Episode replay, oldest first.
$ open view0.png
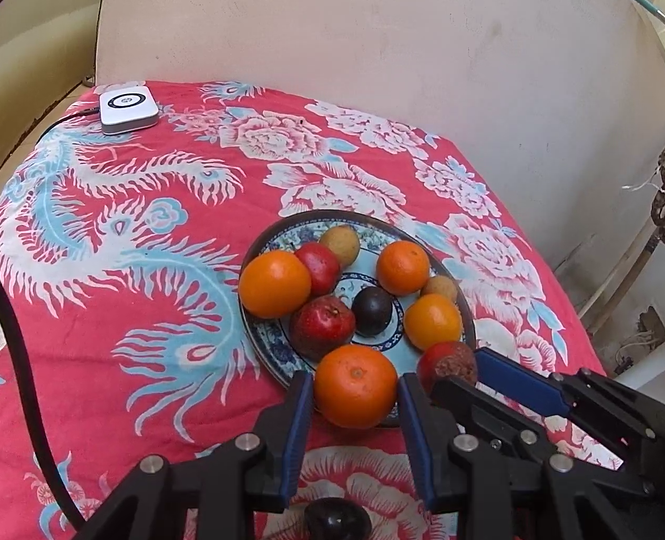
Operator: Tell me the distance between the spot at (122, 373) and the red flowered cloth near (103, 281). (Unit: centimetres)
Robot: 5.8 cm
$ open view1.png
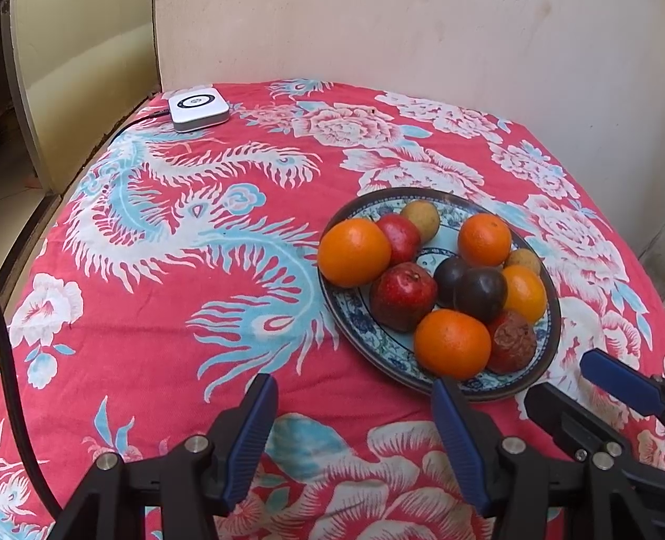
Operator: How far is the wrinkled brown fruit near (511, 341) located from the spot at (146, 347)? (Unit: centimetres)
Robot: 17.4 cm
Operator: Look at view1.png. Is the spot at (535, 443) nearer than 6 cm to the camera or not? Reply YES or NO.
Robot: NO
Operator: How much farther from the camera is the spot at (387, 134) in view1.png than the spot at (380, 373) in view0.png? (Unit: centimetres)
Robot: 19.0 cm
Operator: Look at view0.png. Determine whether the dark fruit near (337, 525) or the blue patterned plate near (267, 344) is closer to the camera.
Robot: the dark fruit
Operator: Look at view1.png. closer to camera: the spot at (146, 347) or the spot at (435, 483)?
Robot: the spot at (435, 483)
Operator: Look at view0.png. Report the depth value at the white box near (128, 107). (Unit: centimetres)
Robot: 24.2 cm
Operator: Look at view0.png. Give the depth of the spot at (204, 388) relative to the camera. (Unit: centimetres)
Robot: 13.4 cm
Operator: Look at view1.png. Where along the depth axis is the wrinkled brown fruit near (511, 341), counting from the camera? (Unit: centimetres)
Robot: 12.6 cm
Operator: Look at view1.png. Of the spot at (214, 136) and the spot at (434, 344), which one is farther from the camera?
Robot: the spot at (214, 136)
